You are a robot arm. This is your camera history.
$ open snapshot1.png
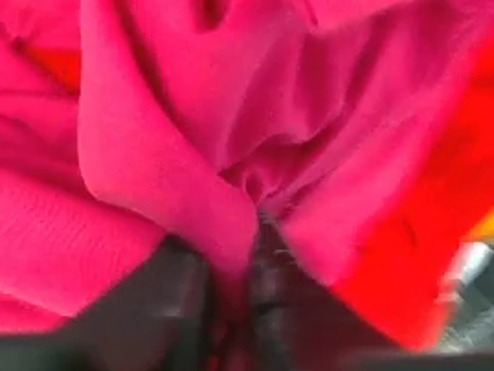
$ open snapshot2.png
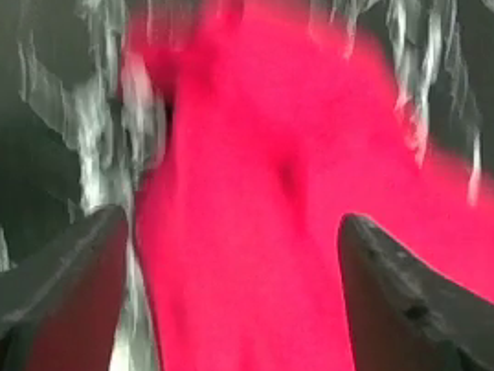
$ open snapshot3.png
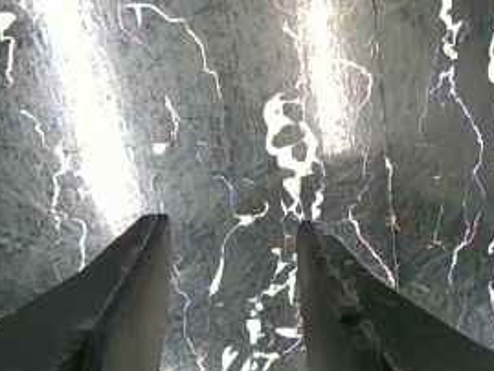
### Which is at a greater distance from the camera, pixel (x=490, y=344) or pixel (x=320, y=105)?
Pixel (x=490, y=344).

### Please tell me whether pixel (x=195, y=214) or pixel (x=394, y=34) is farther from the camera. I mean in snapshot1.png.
Pixel (x=394, y=34).

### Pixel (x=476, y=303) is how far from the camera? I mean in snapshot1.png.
0.28 m.

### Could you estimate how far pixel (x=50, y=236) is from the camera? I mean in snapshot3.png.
0.30 m.

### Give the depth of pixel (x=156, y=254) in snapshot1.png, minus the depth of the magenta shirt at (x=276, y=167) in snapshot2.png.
-0.31 m.

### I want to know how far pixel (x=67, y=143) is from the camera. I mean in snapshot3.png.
0.29 m.

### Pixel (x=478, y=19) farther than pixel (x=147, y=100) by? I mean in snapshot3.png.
0.06 m.

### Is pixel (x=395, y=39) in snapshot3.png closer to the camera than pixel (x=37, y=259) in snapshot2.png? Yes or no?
No.

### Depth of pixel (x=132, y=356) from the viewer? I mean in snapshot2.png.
0.40 m.

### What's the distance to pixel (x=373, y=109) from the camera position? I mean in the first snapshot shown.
0.15 m.

